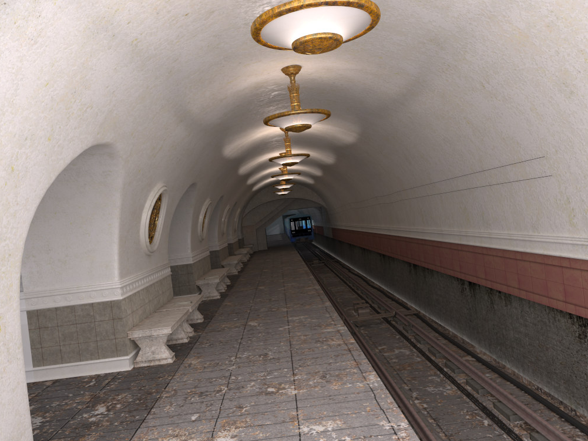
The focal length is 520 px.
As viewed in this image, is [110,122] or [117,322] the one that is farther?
[117,322]

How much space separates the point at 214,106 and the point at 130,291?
3.09 metres

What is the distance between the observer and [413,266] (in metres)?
13.8

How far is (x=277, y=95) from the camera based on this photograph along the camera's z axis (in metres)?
9.23

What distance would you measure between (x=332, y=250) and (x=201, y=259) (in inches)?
828

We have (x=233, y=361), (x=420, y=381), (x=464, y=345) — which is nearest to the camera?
(x=233, y=361)

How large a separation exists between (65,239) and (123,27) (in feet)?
12.4

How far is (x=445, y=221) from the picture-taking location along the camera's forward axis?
10352 millimetres

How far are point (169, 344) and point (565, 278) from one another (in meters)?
5.86

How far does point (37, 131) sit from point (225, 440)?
9.73 ft

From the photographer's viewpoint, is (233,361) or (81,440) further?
(233,361)

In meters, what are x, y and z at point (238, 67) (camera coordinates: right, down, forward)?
(-0.74, -2.05, 6.98)

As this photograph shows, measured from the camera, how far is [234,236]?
85.7 feet

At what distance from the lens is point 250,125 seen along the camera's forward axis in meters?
11.1

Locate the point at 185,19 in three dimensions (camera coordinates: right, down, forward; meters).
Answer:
(-1.01, -1.87, 4.85)

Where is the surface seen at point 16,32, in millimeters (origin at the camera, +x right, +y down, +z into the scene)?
(-1724, -1170, 3232)

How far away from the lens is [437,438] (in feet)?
20.5

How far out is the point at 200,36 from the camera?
5372 millimetres

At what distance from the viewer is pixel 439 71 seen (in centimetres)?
656

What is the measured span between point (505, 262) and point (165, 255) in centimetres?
613

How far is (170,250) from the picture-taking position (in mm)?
13120

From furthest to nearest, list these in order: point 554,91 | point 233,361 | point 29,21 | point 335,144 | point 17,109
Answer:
point 335,144 → point 233,361 → point 554,91 → point 17,109 → point 29,21

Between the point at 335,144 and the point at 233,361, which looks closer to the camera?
the point at 233,361
